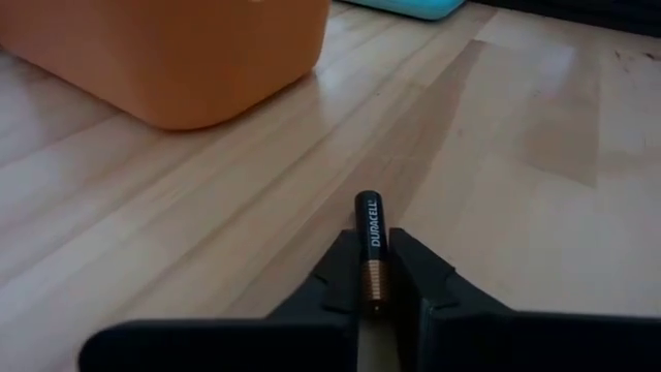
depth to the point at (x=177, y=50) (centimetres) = 11.9
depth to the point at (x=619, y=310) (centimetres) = 9.2
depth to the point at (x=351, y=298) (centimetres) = 6.4
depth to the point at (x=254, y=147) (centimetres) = 13.6
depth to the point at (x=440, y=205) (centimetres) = 11.7
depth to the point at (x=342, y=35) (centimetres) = 22.3
